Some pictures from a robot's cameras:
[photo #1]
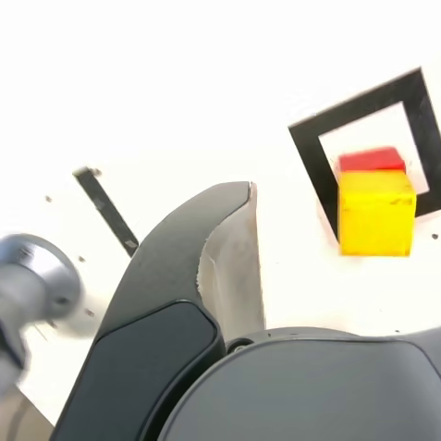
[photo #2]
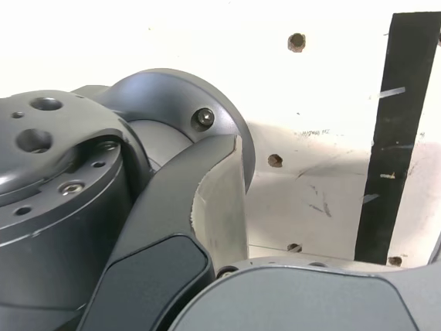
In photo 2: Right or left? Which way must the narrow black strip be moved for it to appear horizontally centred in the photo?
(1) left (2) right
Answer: 1
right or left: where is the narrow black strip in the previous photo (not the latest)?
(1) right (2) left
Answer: 2
